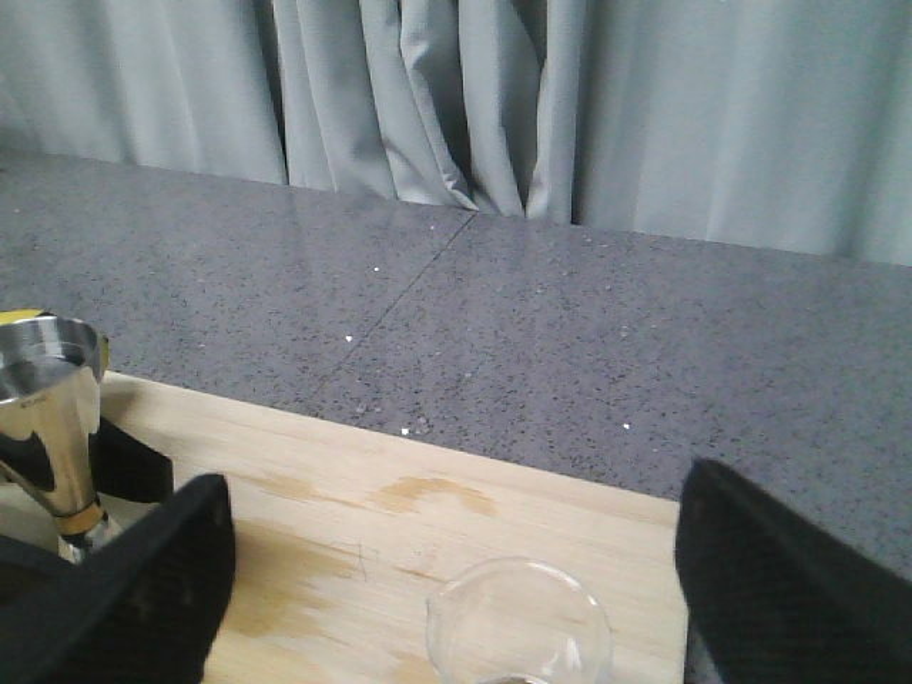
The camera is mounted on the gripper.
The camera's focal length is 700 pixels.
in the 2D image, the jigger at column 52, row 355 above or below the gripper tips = above
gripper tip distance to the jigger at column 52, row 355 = 16.1 cm
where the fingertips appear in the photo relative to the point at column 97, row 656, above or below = above
